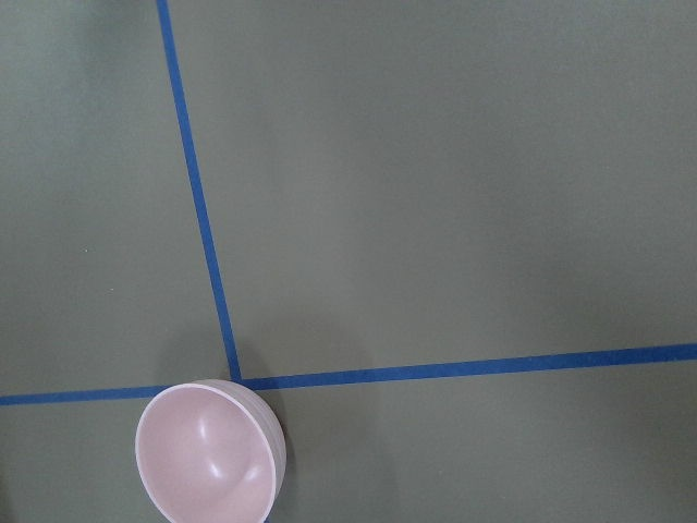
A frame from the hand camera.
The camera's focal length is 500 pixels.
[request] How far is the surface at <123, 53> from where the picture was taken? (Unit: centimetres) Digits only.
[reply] 42.0
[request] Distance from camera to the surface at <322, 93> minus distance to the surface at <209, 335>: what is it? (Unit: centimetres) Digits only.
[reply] -5.5
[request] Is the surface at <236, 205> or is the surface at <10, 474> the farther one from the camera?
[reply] surface at <10, 474>
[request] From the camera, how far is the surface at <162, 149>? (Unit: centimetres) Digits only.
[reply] 41.6
